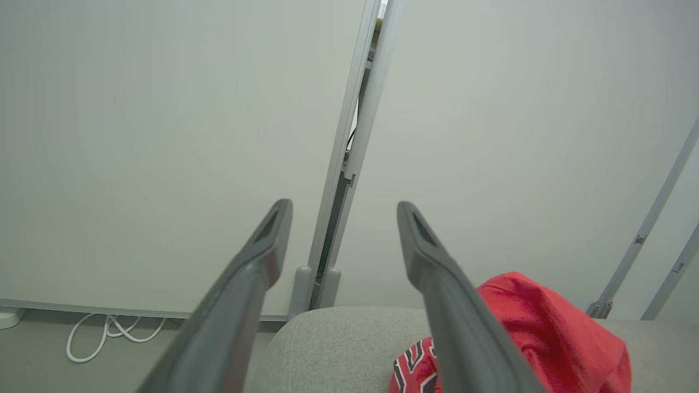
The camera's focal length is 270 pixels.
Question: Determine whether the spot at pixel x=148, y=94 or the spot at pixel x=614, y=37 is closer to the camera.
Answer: the spot at pixel x=148, y=94

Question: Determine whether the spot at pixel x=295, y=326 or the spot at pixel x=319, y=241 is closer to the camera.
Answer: the spot at pixel x=295, y=326

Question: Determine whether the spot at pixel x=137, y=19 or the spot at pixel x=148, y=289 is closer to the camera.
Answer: the spot at pixel x=137, y=19

